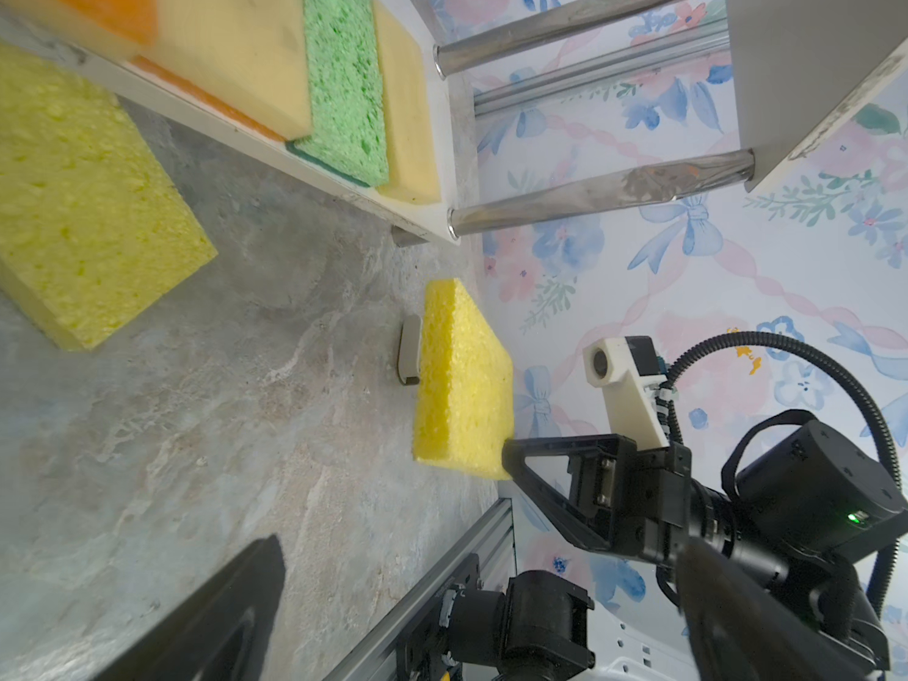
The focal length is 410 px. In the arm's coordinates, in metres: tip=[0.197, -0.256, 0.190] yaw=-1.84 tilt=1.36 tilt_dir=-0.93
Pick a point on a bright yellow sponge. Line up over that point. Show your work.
Bright yellow sponge: pixel (465, 371)
Spot straight below the gripper: (14, 540)
Error right in the picture ~ 0.070 m
Error up in the picture ~ 0.065 m
Picture right, in the arm's axes = (cos(yaw), sin(yaw)) = (cos(-1.84), sin(-1.84)) = (-0.266, -0.964)
Picture up, in the arm's axes = (-sin(yaw), cos(yaw)) = (0.964, -0.266)
Move = error right * picture right + error up * picture up = 0.070 * (-0.266, -0.964) + 0.065 * (0.964, -0.266) = (0.044, -0.085) m
Target = tip + move = (0.197, -0.256) + (0.044, -0.085) = (0.241, -0.341) m
Distance to move = sqrt(0.044**2 + (-0.085)**2) = 0.096 m
Lined up to begin with (within 0.02 m)? 0.096 >= 0.02, so no
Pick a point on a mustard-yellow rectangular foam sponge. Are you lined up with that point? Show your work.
Mustard-yellow rectangular foam sponge: pixel (30, 165)
Spot straight below the gripper: (14, 540)
Error right in the picture ~ -0.045 m, after correcting for the viewing angle (in raw pixels, the point is right of the landing spot)
Error up in the picture ~ 0.118 m
Picture right, in the arm's axes = (cos(yaw), sin(yaw)) = (cos(-1.84), sin(-1.84)) = (-0.266, -0.964)
Picture up, in the arm's axes = (-sin(yaw), cos(yaw)) = (0.964, -0.266)
Move = error right * picture right + error up * picture up = -0.045 * (-0.266, -0.964) + 0.118 * (0.964, -0.266) = (0.126, 0.012) m
Target = tip + move = (0.197, -0.256) + (0.126, 0.012) = (0.323, -0.244) m
Distance to move = sqrt(0.126**2 + 0.012**2) = 0.127 m
Lined up (within 0.02 m)? 0.127 >= 0.02, so no
